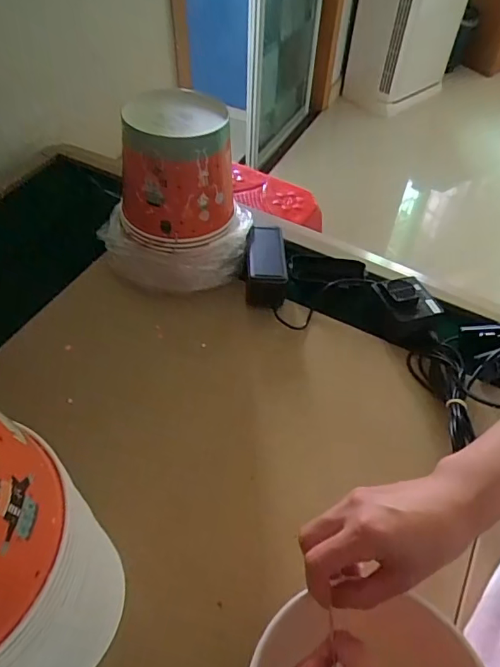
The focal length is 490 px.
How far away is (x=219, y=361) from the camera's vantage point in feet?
2.08

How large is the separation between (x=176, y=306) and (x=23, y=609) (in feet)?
1.46

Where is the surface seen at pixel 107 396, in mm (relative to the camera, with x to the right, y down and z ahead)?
(-175, 78, 603)

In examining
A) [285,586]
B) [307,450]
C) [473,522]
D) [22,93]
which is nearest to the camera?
[473,522]

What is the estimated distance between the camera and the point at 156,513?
1.633 ft

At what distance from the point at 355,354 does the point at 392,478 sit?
0.542ft

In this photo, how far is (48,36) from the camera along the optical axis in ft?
3.12

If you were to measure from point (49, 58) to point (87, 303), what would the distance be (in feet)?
2.07

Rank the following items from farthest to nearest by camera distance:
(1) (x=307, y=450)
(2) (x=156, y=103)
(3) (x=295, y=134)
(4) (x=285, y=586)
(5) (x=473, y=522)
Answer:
(3) (x=295, y=134)
(2) (x=156, y=103)
(1) (x=307, y=450)
(4) (x=285, y=586)
(5) (x=473, y=522)

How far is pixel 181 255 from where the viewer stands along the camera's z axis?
0.66 metres

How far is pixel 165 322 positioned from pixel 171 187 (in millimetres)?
177

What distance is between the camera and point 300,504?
526 mm

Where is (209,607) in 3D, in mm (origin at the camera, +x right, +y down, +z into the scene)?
(-37, 254, 455)

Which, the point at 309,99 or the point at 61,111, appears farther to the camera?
the point at 309,99

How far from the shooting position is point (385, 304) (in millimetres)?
649

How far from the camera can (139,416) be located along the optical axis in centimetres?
58.9

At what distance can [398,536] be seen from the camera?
31.8 cm

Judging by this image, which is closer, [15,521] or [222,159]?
[15,521]

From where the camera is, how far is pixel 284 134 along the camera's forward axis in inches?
98.23

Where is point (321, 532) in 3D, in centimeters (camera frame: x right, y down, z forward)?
(5.0, 13.8, 33.8)

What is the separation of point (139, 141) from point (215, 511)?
426 millimetres

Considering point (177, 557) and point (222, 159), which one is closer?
point (177, 557)

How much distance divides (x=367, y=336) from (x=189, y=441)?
0.900 ft
